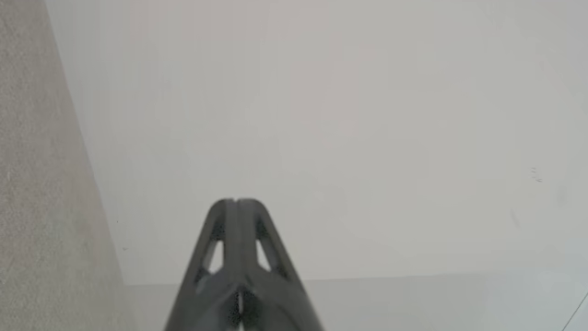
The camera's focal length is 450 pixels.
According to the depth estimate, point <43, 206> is 32 centimeters from the camera.
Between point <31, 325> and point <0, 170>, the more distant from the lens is point <31, 325>.
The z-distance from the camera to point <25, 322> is 28 centimeters.
